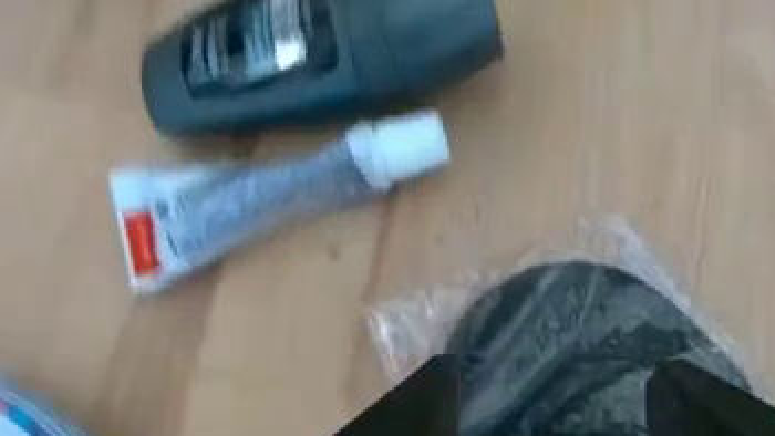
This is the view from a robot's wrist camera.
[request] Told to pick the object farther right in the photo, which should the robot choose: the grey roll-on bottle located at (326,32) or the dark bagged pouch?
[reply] The dark bagged pouch.
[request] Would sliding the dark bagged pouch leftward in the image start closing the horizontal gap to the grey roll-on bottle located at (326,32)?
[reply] Yes.
